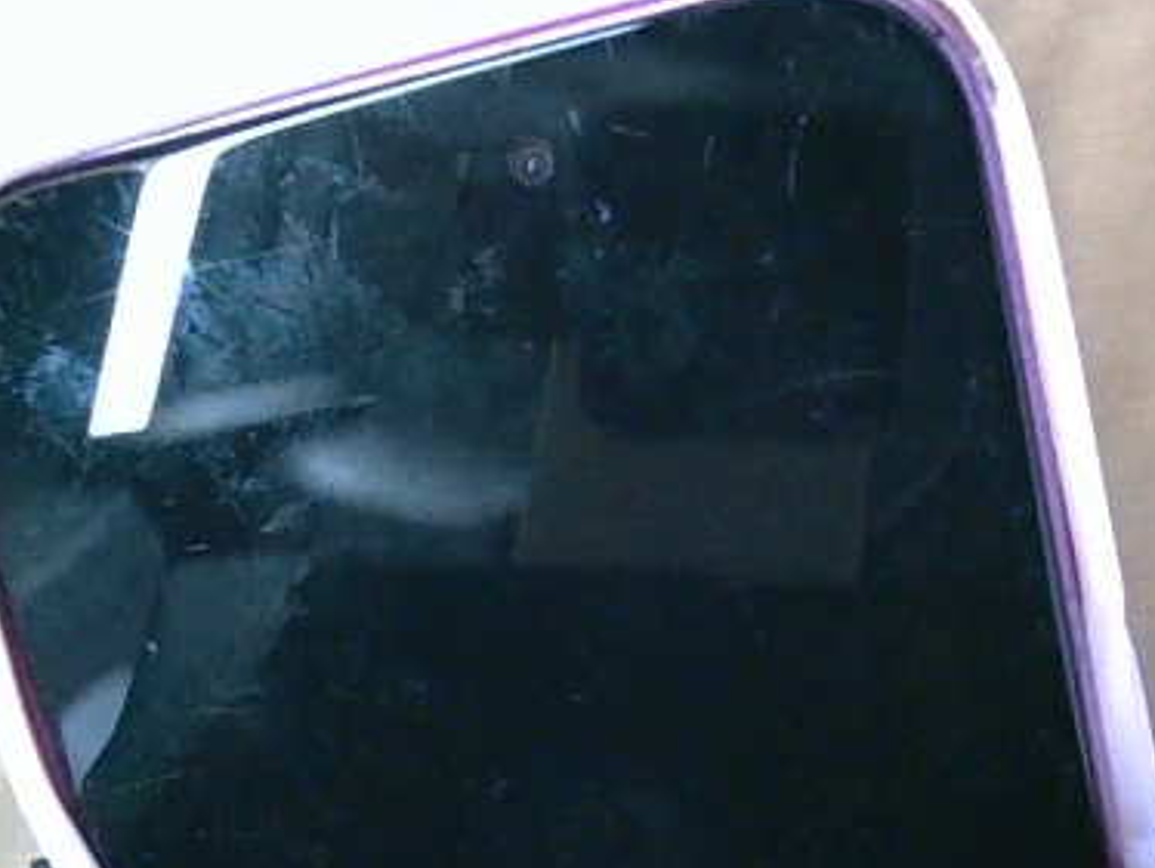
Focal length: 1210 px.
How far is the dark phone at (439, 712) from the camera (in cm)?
8.7
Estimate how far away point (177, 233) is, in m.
0.083
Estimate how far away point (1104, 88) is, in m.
0.098
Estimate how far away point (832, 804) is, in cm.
8.6
